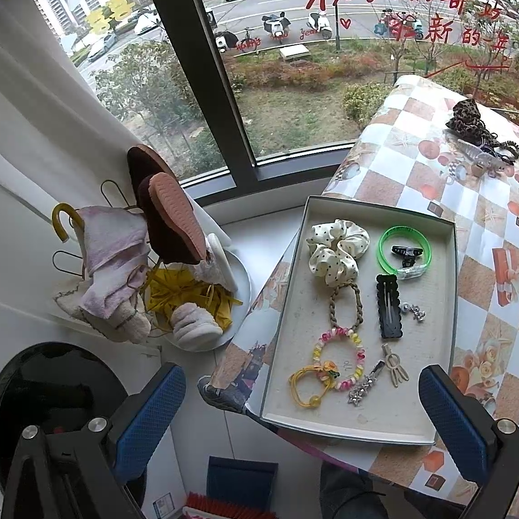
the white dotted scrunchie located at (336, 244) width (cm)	7
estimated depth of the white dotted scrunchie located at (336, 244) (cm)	35
